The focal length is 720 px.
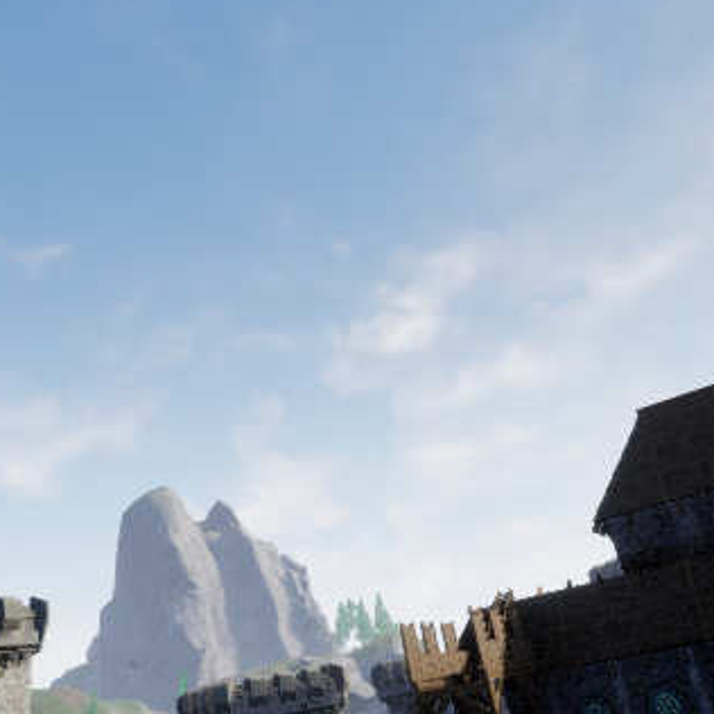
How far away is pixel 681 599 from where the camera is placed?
3262 centimetres

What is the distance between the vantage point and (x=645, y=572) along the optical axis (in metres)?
34.5

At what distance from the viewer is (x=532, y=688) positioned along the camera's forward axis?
31.8 metres

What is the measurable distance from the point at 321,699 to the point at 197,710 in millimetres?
10199

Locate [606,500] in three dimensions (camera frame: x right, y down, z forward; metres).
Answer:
(12.45, 6.99, 37.60)

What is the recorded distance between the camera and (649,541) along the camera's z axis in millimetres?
36128

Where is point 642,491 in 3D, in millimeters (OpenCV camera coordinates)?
(13964, 6391, 36816)

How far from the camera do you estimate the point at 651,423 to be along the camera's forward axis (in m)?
39.7

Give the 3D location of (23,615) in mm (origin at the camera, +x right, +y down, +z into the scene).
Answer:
(-22544, 17123, 49487)

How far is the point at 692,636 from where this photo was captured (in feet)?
103

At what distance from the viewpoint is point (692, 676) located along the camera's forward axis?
1215 inches

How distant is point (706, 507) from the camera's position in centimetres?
3524

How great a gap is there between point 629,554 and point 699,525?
3.54m

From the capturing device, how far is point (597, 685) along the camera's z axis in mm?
32990

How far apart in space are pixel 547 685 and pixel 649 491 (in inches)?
407

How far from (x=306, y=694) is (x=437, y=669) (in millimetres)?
33406
